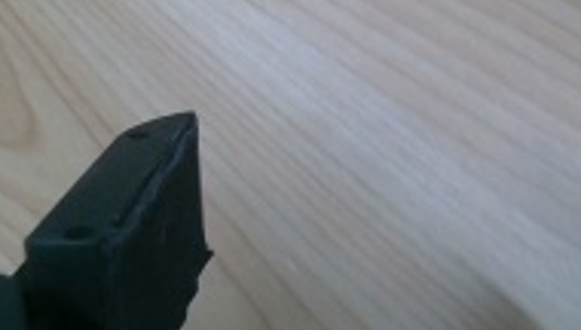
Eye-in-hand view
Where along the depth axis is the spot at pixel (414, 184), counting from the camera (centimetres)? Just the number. 13.5
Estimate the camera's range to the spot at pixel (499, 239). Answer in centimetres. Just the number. 13.0
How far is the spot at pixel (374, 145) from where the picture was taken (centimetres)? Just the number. 13.9
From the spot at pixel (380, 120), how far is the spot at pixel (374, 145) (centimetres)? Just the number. 0.6
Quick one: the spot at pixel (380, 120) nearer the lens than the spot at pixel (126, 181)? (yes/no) No
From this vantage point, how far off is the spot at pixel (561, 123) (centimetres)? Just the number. 14.1
